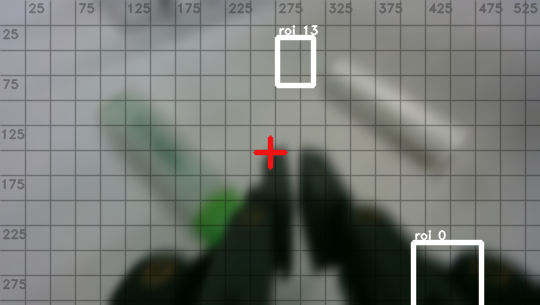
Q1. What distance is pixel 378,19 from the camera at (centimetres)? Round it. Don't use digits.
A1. twenty-six centimetres

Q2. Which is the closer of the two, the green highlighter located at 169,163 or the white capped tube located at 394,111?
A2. the green highlighter

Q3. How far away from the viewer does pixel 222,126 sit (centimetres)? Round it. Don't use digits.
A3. sixteen centimetres

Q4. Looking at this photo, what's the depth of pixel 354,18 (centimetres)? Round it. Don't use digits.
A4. twenty-six centimetres

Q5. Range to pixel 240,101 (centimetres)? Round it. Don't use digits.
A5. eighteen centimetres

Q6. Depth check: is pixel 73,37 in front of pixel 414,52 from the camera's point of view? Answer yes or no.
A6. yes

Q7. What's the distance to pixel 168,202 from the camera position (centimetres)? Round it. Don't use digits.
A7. thirteen centimetres

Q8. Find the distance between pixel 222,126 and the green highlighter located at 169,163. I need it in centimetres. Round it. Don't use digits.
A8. four centimetres

